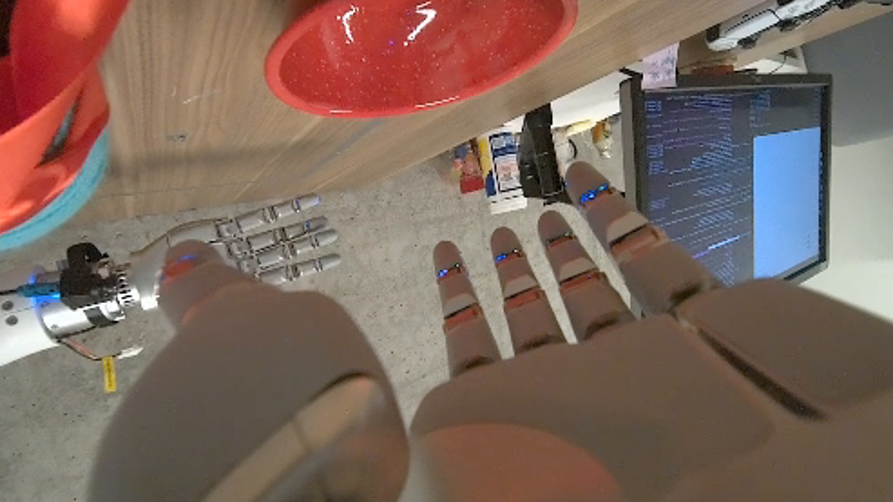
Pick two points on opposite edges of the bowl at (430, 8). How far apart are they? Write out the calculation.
Physical size ~ 12.9 cm
Edges: (288, 7), (576, 7)
Apparent size = 576 - 288 = 288 px
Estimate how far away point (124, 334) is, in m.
0.744
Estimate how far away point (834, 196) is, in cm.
164.0
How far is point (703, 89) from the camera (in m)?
0.592
